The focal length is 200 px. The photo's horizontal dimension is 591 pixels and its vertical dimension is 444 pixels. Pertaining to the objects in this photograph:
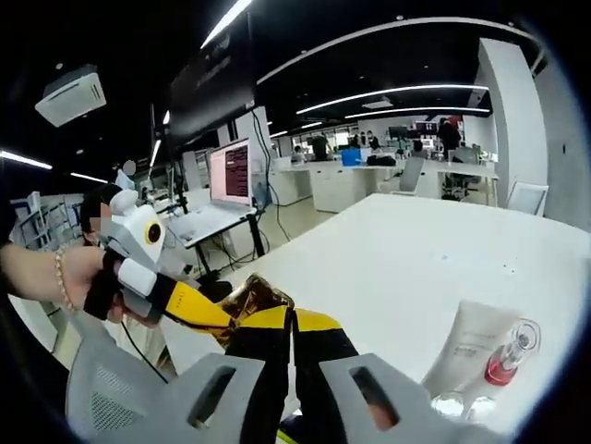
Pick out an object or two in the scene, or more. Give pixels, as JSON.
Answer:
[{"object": "white tube", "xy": [476, 347]}, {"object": "red-capped bottle", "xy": [508, 361]}]

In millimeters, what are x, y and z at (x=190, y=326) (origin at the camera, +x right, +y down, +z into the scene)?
(-74, 75, 113)

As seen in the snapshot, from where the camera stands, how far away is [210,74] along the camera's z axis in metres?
0.464

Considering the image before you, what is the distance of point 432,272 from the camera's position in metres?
0.368

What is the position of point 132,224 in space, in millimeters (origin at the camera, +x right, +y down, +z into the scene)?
(-164, 2, 151)

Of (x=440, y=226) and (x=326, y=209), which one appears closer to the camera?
(x=440, y=226)

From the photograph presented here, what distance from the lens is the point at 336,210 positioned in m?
2.936

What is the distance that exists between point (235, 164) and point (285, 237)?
1883 millimetres

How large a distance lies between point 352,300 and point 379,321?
82 mm

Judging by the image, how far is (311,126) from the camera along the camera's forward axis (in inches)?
189.15

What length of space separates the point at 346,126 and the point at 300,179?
8.401 feet

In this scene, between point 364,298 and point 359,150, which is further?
point 359,150

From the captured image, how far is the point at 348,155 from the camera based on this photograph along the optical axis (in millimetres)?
2672

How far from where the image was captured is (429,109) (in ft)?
11.995

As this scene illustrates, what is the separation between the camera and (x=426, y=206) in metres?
0.761

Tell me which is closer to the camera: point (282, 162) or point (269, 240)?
point (269, 240)

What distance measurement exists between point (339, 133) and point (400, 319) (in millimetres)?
5459

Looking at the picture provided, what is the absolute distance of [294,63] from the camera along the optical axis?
257.2 centimetres
